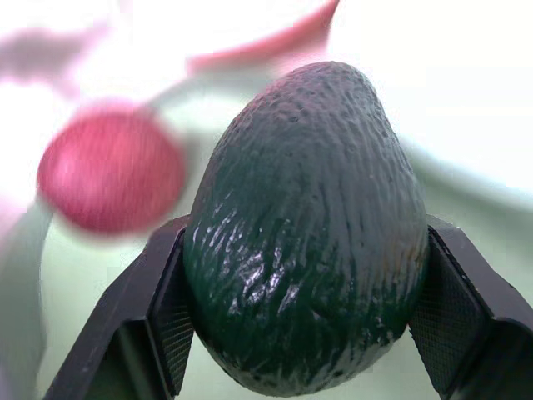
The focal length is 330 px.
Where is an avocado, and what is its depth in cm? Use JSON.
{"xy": [306, 237], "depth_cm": 5.9}
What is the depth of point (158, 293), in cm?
6.2
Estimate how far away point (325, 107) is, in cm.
7.3
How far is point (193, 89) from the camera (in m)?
0.194
